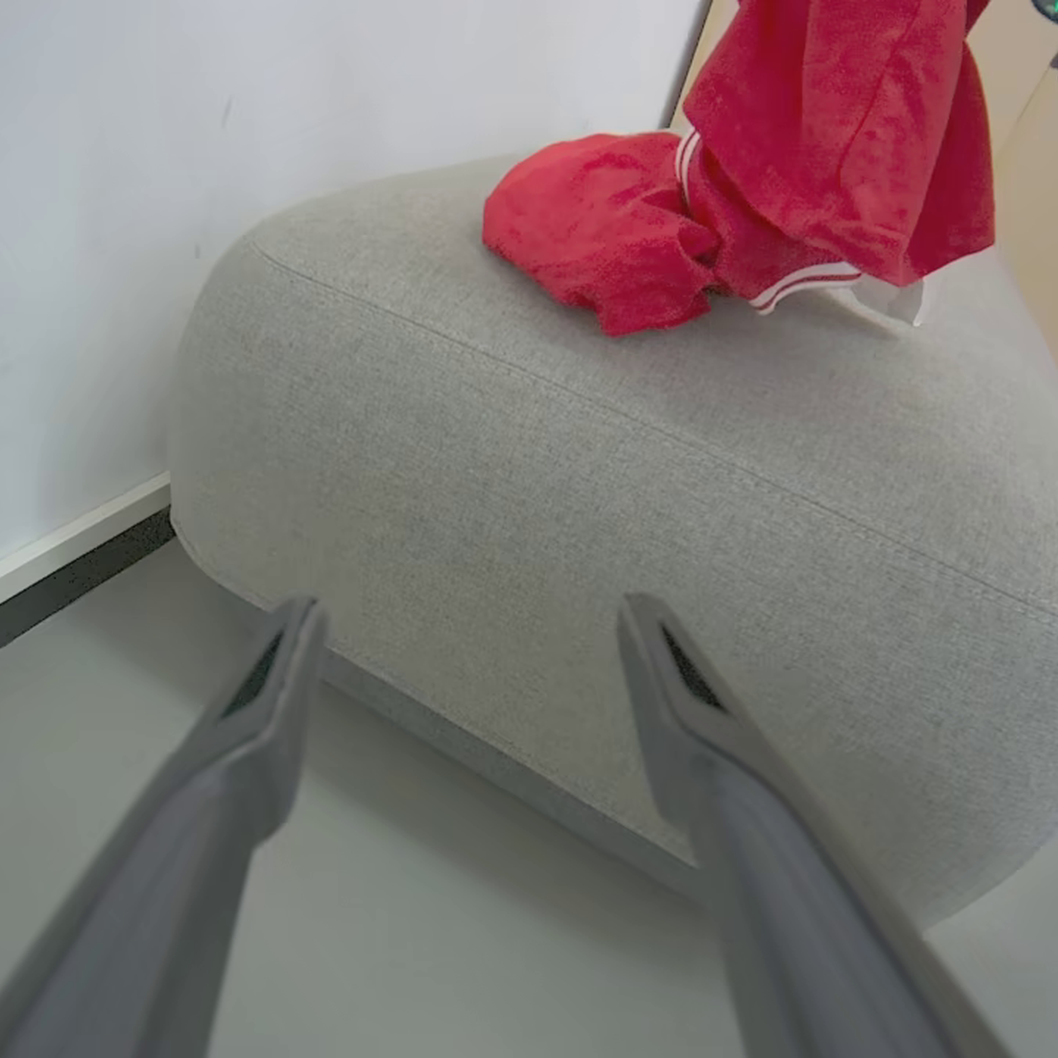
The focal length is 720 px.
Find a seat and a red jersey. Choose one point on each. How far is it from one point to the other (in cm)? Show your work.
Seat: pixel (688, 531), depth ≈ 33.2 cm
Red jersey: pixel (835, 134), depth ≈ 29.4 cm
Offset in the image plane ≈ 17.4 cm
Depth offset = 33.2 - 29.4 = 3.8 cm
Total distance = √(offset in the image plane² + depth offset²) = √(17.4² + 3.8²) = 17.8 cm
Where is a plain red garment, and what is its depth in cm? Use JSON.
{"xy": [592, 237], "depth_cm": 33.8}
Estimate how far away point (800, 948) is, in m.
0.06
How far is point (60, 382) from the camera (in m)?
0.49
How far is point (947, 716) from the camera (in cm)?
31.1
